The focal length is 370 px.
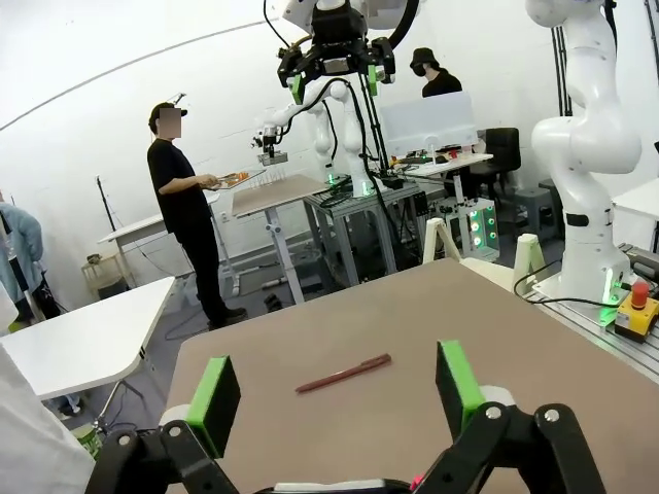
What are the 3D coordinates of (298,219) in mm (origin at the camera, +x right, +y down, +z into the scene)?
(-391, -405, 4235)

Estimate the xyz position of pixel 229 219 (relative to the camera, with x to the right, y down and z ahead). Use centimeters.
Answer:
(-113.1, -38.9, 398.1)

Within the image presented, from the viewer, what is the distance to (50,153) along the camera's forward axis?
10.513 feet

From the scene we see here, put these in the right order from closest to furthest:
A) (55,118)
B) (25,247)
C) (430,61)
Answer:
1. (25,247)
2. (430,61)
3. (55,118)

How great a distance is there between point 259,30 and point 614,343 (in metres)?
4.204

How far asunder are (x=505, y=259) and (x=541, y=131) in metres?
2.358

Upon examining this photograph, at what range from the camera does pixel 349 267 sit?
2.365 m

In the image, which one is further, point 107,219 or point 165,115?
point 107,219

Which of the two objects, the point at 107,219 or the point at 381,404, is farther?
the point at 107,219

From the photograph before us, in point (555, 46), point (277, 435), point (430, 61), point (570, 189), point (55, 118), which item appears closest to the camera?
point (277, 435)

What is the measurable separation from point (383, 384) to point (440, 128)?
2.337 metres

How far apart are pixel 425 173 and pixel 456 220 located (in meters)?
0.570

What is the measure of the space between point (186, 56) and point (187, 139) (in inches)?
36.78

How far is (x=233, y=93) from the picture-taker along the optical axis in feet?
12.022

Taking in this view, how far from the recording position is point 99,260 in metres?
3.396

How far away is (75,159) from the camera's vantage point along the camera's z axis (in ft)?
10.903

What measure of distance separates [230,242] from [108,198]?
148.0 cm

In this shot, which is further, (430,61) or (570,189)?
(430,61)

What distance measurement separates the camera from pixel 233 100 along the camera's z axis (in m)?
3.689

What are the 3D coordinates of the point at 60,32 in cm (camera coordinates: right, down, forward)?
(-305.2, -249.9, 282.5)

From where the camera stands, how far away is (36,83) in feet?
9.535

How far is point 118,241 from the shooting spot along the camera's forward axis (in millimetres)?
3017

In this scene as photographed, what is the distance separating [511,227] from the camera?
3.401 m
